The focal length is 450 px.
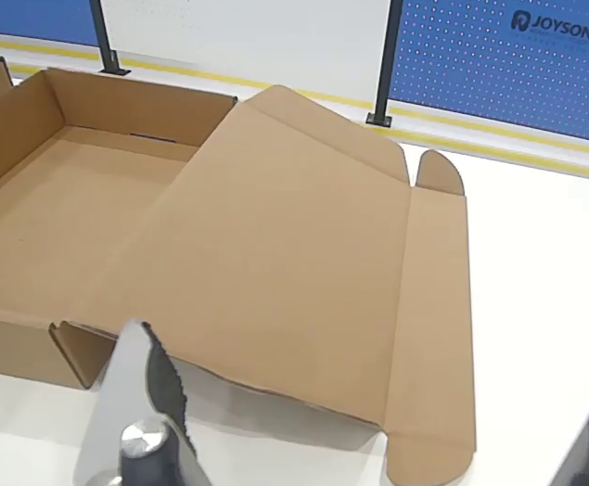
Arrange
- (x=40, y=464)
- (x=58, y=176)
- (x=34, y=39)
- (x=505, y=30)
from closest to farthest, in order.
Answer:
(x=40, y=464), (x=58, y=176), (x=505, y=30), (x=34, y=39)

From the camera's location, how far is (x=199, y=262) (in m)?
0.33

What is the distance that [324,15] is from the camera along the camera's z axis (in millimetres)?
2314

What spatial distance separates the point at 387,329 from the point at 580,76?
93.83 inches

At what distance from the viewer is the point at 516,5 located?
2.00 meters

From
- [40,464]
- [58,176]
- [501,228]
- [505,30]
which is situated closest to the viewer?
[40,464]

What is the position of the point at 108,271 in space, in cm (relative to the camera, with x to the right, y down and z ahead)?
(-11.5, 1.9, 30.8)

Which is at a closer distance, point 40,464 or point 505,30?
point 40,464

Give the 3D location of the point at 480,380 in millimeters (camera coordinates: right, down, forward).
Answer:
(143, 105, 315)

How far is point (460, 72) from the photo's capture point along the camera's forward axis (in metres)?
2.27

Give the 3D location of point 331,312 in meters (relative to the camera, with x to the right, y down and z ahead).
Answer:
(0.028, 0.052, 0.335)

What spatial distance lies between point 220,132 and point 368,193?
15.2 cm

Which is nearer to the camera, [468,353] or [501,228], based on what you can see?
[468,353]

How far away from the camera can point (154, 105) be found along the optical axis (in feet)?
1.77

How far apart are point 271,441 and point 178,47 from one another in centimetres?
268.2

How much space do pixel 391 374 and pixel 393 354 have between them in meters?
0.02

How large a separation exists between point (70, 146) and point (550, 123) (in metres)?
2.42

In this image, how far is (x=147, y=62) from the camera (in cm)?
274.2

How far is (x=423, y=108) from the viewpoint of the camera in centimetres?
246.2

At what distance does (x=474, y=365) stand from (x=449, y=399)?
4.3 cm

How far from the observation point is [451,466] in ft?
0.84

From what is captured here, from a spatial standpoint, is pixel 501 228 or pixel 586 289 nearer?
pixel 586 289

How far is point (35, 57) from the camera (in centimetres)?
277.5
